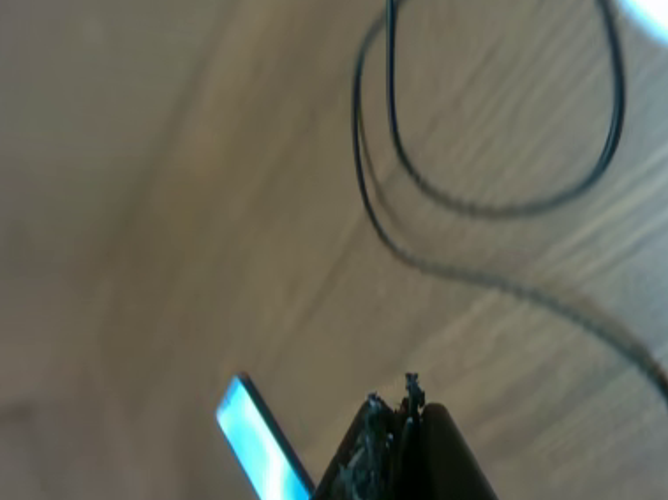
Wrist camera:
How much distance separates the camera from the surface at (275, 289) in centimeters? Digits only.
=> 53.9
How far apart are the surface at (148, 187) and the surface at (467, 335) in real space, point to point in centimeters? Digits only.
=> 48.0
What depth would a depth sensor at the camera report for the surface at (148, 187) in centimeters? Digits only.
=> 72.1
What's the camera's distance to the surface at (501, 6) in centimeters? Digits only.
=> 33.7
Checking: how far is the surface at (282, 50) from the surface at (519, 448) in centimeters? Digits only.
=> 37.4
At what distance from the camera does the surface at (519, 448) appear in centimeters? Digits only.
=> 35.7
camera to the surface at (644, 310) distance pls
[centimeters] Digits only.
=> 28.9
How far does the camera sit from the surface at (467, 335) in centimeters? Digits only.
=> 37.9
